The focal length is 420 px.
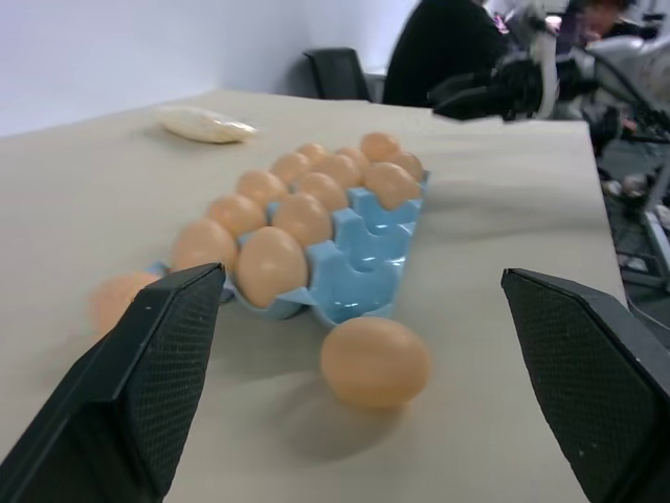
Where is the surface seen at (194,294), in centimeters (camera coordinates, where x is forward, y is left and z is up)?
(8.3, 2.8, -0.8)

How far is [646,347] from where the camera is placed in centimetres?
6.3

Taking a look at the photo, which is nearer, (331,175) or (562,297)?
(562,297)

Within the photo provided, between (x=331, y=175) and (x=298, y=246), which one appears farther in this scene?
(x=331, y=175)

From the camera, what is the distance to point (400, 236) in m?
0.27

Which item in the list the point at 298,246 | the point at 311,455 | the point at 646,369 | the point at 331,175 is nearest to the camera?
the point at 646,369

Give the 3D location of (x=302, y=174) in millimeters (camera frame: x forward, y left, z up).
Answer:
(352, 27, 67)

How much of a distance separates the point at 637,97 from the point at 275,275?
0.35m

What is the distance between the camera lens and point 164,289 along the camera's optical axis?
0.252ft

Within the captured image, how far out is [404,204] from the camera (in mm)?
317

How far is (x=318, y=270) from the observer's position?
0.24m

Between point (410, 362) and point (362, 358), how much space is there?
20mm

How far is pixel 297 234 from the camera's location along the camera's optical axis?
0.838 feet

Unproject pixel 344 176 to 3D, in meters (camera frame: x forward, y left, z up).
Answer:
(0.336, -0.009, 0.063)

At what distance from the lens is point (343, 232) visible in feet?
0.90

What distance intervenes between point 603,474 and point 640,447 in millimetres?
10

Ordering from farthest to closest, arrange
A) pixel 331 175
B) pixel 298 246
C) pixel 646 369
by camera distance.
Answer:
pixel 331 175 > pixel 298 246 > pixel 646 369

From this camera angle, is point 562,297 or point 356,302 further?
point 356,302

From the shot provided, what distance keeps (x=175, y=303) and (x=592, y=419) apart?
7.4 centimetres

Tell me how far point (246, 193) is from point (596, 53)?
1.075 ft

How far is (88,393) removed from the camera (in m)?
0.06

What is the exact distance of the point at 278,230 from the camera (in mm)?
239
